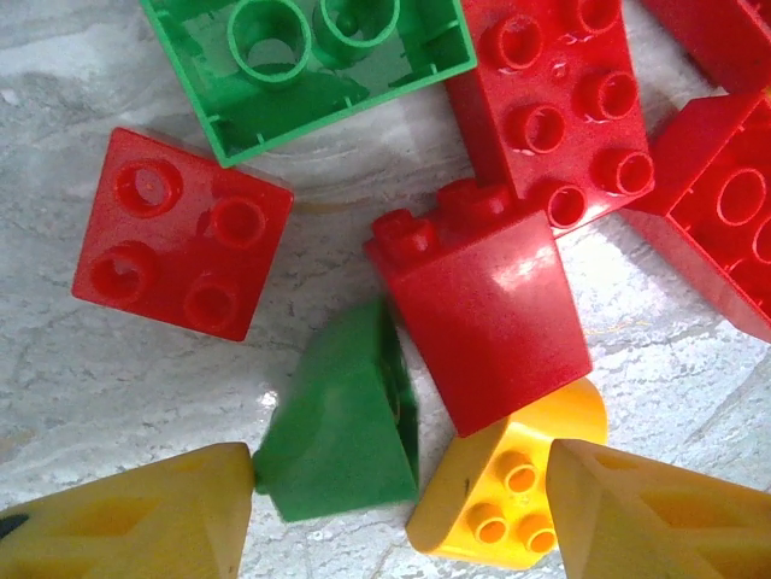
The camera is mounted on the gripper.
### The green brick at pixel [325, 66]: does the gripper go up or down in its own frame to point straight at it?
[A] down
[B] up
B

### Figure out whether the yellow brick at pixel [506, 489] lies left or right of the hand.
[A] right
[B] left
A

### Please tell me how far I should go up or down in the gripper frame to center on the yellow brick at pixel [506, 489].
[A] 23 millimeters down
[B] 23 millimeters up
A

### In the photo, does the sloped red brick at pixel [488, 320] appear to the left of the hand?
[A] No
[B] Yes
A

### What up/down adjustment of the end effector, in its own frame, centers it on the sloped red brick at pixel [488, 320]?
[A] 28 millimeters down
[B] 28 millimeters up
B

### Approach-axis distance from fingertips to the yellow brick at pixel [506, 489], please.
15 millimeters

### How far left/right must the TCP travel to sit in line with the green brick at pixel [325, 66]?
14 millimeters to the left

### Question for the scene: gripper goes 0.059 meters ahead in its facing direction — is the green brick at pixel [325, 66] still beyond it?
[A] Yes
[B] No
B

